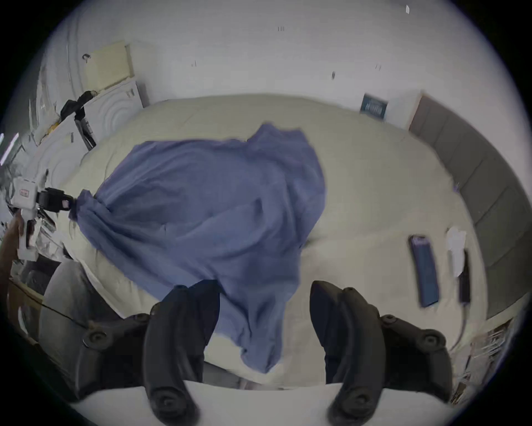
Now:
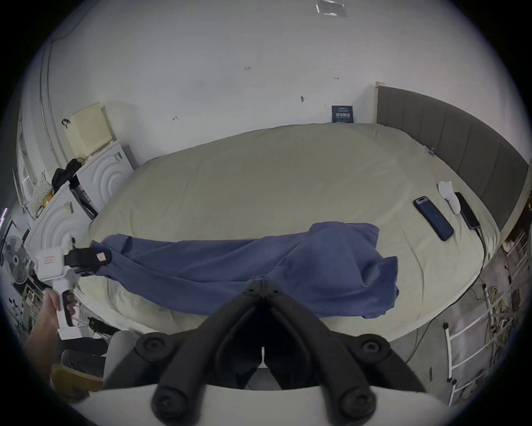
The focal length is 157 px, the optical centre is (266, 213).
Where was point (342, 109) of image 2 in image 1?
[374, 103]
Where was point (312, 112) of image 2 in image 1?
[341, 95]
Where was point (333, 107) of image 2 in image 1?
[366, 97]
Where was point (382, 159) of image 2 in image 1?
[394, 168]
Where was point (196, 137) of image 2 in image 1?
[210, 88]
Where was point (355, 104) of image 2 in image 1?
[391, 102]
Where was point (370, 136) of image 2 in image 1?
[394, 140]
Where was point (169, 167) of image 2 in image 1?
[168, 112]
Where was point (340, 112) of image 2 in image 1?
[372, 105]
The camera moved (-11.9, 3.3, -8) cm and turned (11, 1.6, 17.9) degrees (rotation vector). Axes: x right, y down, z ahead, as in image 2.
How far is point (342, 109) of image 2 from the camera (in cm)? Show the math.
In image 1: (374, 103)
Lens distortion: too large to triangulate
Depth by eye ≈ 92.8 cm
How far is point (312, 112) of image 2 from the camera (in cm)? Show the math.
In image 1: (341, 95)
Lens distortion: too large to triangulate
Depth by eye ≈ 96.8 cm
